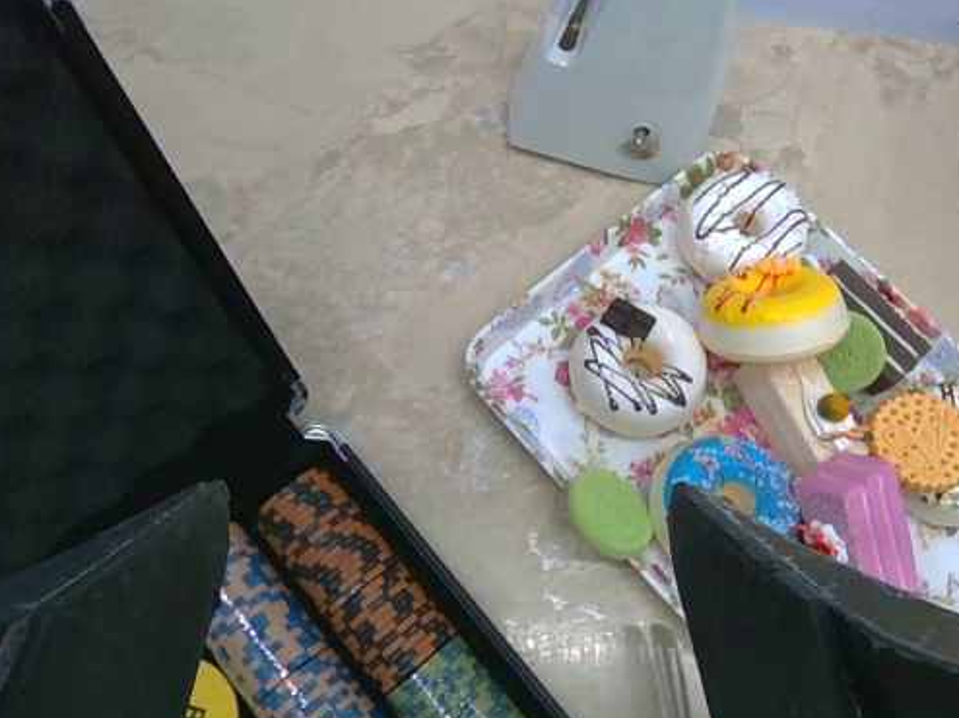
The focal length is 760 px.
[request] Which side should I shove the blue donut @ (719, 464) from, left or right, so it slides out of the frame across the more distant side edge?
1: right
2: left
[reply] 1
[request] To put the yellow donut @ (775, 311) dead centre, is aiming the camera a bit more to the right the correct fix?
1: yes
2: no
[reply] 1
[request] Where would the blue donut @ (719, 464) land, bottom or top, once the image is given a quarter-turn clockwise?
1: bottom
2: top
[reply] 1
